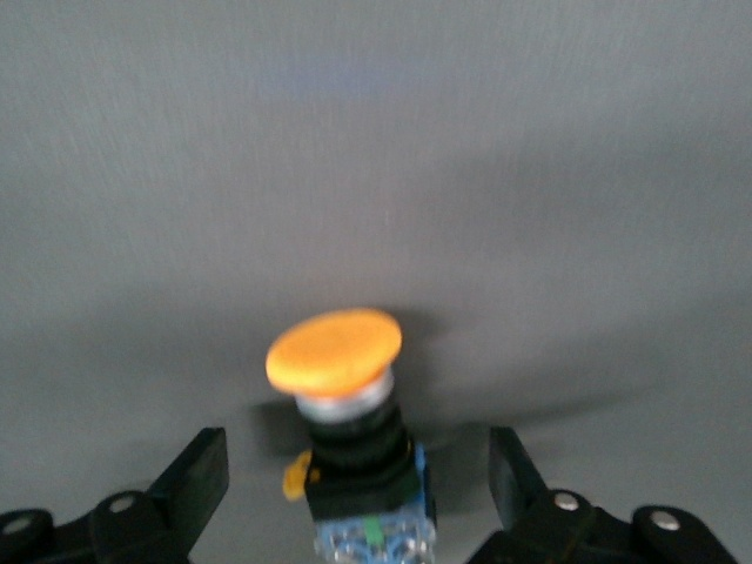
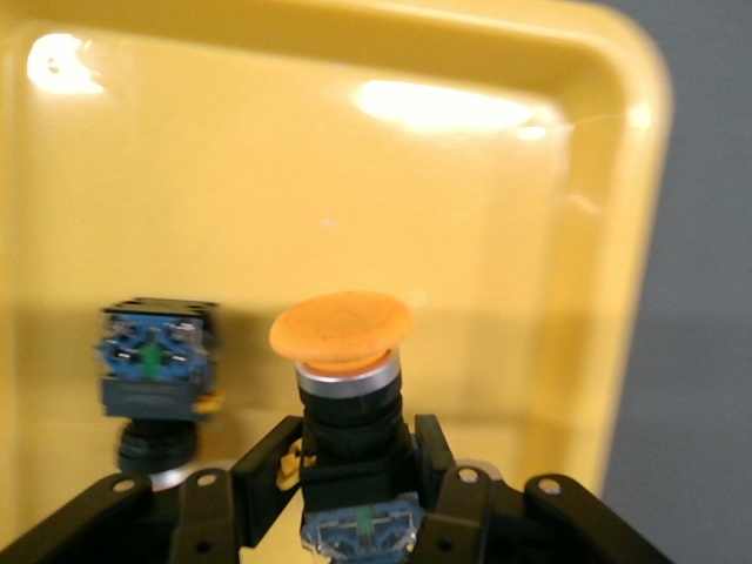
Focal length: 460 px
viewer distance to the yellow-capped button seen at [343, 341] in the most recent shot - 0.122 m
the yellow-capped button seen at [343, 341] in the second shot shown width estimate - 0.040 m
